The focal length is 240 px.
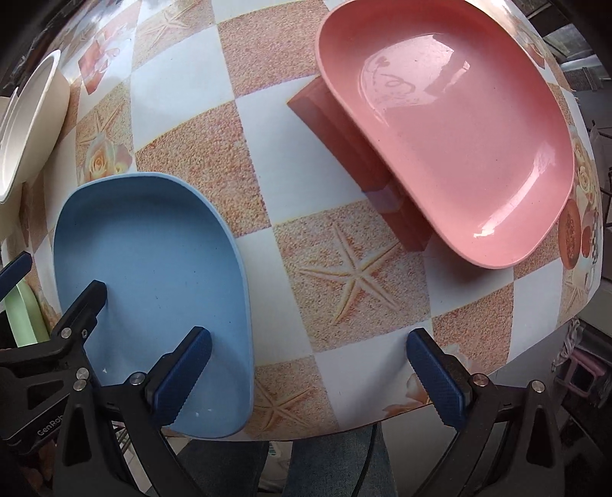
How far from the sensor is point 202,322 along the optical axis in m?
0.111

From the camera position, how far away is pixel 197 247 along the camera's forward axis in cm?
10.6

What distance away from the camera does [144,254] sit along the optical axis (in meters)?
0.109

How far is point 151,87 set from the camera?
0.089 metres

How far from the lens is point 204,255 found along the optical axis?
0.348 ft

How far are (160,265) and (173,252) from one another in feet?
0.040

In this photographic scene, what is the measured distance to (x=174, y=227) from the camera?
10.4 centimetres

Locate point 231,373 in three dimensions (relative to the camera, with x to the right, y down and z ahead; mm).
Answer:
(-41, 60, 111)

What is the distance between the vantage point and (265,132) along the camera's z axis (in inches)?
3.74

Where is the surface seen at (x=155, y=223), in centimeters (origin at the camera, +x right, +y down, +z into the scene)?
(-8.0, -1.9, 10.4)

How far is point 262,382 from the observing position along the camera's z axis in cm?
12.4

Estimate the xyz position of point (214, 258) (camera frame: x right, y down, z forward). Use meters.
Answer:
(-0.044, -0.001, 0.106)

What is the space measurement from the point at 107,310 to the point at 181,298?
0.245ft

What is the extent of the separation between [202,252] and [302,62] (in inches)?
4.15

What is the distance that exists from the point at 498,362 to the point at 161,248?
0.224m

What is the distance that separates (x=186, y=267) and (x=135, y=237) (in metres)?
0.040

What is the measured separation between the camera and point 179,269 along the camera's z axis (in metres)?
0.108
